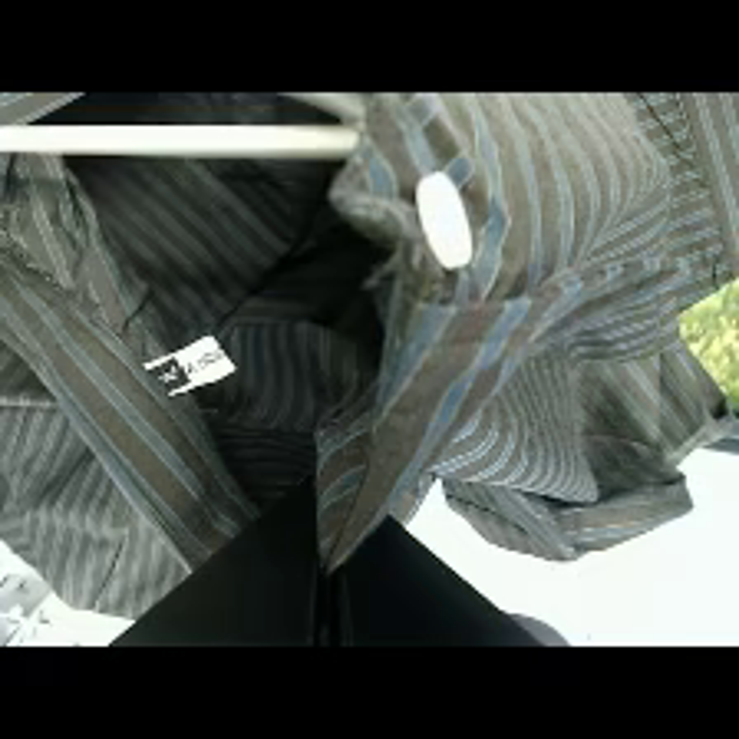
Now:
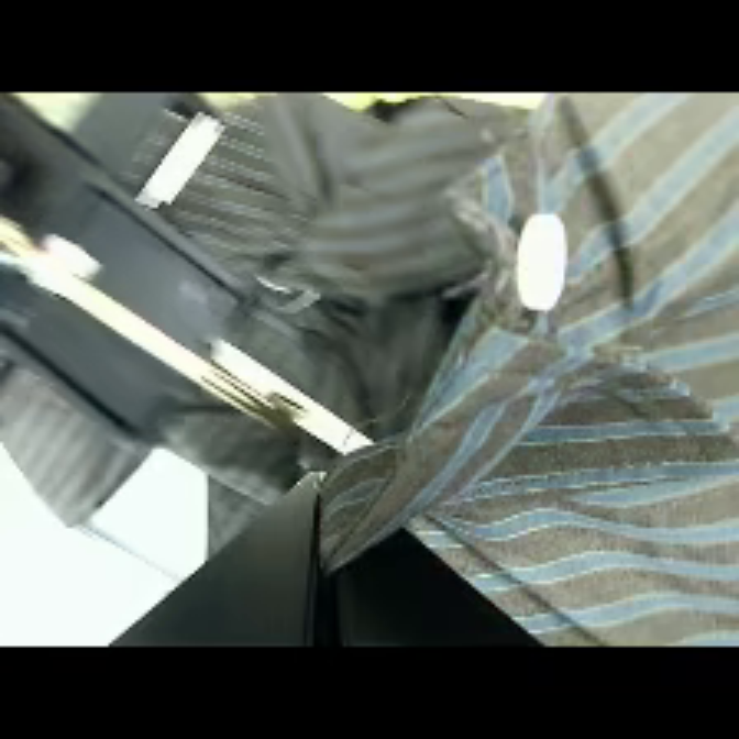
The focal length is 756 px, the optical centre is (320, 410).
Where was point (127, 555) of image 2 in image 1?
out of view
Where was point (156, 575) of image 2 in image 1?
out of view
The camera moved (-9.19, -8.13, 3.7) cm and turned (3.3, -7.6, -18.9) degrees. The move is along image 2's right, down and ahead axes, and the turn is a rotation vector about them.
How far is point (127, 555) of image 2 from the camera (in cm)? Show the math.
Same point in image 1: out of view, so can't triangulate
Estimated depth ≈ 52.9 cm
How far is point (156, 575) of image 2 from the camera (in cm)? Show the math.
Same point in image 1: out of view, so can't triangulate
Estimated depth ≈ 52.5 cm
